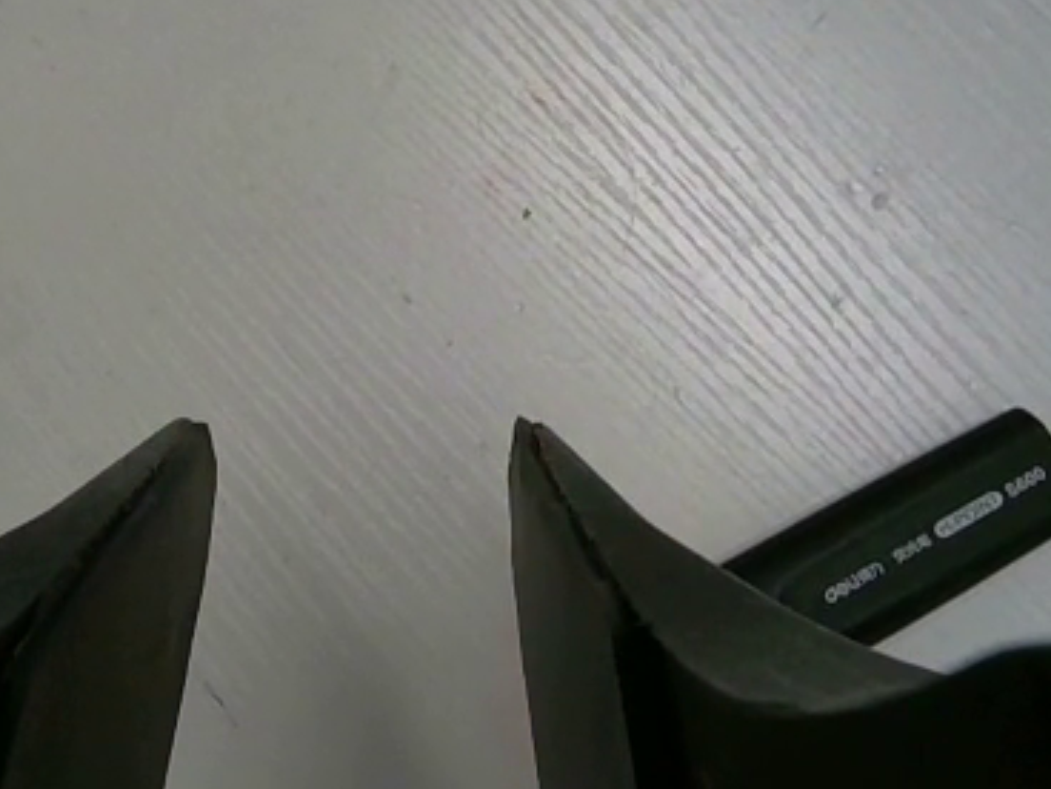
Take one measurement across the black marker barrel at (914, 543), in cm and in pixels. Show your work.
Actual size ≈ 2.4 cm
Opposite edges: (881, 481), (945, 600)
Size in pixels = sqrt((945 - 881)^2 + (600 - 481)^2) = 135 px
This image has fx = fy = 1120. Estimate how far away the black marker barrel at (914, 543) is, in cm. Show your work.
Distance from the camera = focal length * actual size / size in pixels = 1120 * 2.4 / 135 = 19.9 cm
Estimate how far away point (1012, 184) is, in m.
0.227
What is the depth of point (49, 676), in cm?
8.3
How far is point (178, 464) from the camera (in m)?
0.128
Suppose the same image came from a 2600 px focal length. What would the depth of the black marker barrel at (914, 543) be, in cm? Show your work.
Distance from the camera = focal length * actual size / size in pixels = 2600 * 2.4 / 135 = 46.2 cm
